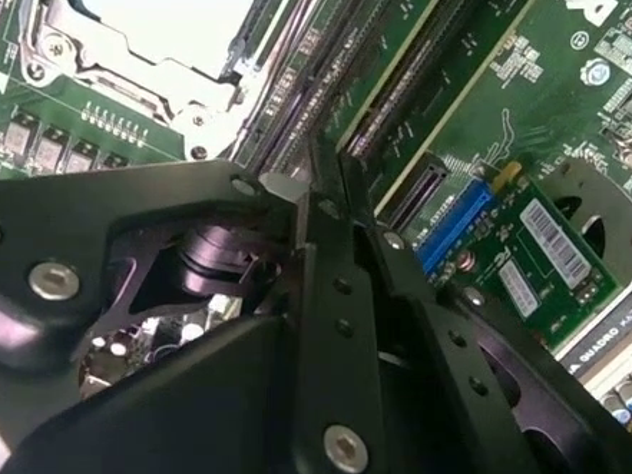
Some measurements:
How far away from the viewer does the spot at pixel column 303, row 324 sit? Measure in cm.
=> 8.3cm
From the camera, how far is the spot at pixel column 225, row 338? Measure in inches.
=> 3.3in
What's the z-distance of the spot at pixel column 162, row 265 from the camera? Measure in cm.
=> 11.1cm
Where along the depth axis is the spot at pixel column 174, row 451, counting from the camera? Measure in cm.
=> 6.3cm
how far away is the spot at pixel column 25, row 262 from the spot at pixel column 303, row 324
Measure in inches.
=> 1.5in
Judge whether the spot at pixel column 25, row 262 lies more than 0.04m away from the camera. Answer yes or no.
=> yes
